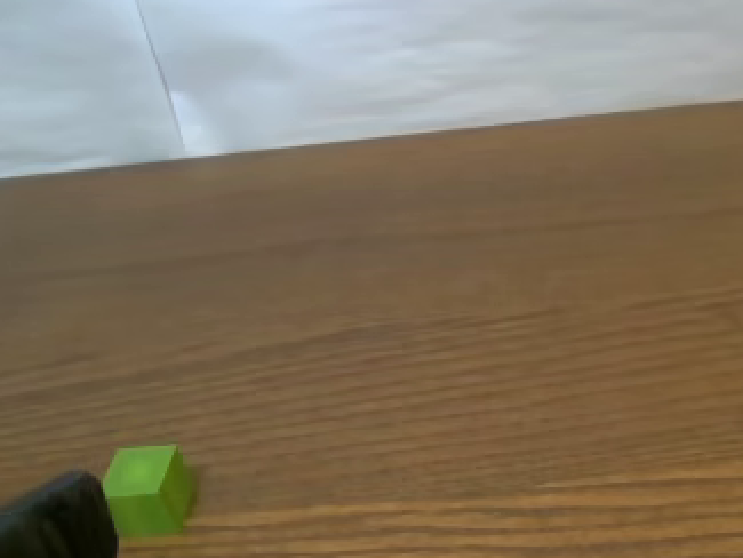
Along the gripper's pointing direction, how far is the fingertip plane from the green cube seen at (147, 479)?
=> About 13.1 cm
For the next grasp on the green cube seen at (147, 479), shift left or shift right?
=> Left
